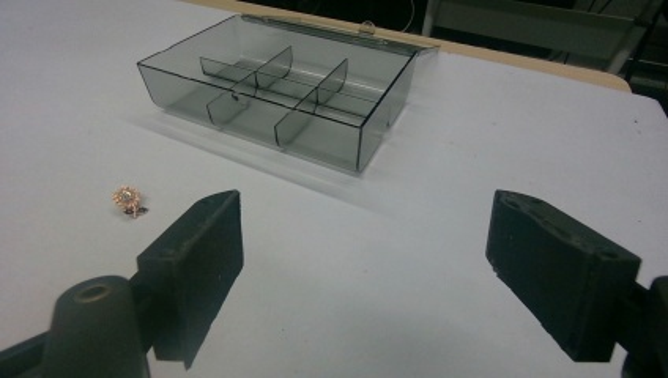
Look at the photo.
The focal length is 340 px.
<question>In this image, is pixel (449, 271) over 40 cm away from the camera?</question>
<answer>No.</answer>
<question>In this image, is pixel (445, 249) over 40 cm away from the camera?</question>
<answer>No.</answer>
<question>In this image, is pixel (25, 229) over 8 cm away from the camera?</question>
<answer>Yes.</answer>
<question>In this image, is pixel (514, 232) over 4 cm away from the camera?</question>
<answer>Yes.</answer>
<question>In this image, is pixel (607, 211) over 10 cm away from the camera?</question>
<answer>Yes.</answer>
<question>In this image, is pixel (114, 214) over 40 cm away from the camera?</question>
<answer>No.</answer>
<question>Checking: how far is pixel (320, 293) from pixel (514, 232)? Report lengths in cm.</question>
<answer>11.1 cm.</answer>
